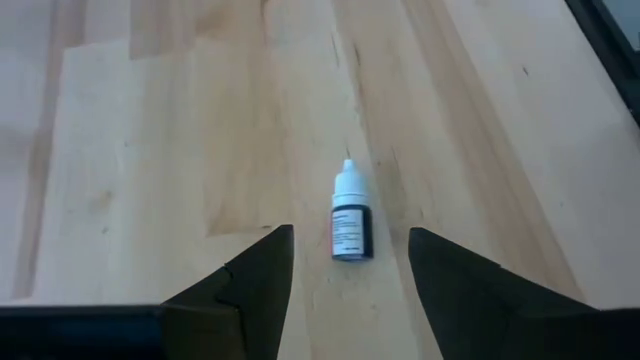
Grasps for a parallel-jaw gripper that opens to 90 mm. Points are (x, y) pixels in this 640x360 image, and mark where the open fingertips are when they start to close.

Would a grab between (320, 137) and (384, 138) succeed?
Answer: No

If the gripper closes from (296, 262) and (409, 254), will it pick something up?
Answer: Yes

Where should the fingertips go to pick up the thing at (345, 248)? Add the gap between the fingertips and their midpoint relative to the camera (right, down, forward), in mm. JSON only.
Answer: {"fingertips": [[309, 210], [392, 209]], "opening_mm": 41, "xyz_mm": [14, 13, 158]}

